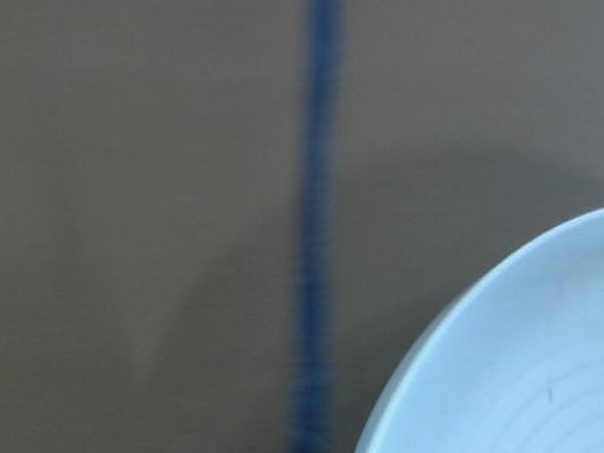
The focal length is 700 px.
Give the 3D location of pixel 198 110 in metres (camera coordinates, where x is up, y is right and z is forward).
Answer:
(0.030, -0.027, 0.184)

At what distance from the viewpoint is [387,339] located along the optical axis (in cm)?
19.7

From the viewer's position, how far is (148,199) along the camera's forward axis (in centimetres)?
18.1

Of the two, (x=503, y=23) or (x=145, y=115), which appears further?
(x=503, y=23)

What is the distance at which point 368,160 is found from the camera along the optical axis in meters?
0.20

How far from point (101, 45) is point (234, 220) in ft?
0.18

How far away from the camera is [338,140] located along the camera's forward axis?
7.62 inches

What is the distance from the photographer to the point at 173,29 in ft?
0.60

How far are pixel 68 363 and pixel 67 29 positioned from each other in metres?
0.09

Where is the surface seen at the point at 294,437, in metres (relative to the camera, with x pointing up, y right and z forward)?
(-0.058, -0.002, 0.190)

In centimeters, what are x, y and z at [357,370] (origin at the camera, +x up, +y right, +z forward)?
(-4.0, 1.6, 19.5)

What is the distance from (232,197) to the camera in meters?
0.19

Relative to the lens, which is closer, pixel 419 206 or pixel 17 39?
pixel 17 39

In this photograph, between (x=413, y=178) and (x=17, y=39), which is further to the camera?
(x=413, y=178)

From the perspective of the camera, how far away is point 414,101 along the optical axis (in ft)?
0.65

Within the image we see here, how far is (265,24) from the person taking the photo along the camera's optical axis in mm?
188

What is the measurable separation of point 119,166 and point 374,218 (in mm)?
71

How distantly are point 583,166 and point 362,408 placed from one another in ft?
0.32

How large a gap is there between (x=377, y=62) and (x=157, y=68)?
2.38 inches

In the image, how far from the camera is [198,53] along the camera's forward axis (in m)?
0.18

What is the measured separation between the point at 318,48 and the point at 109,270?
0.08 meters
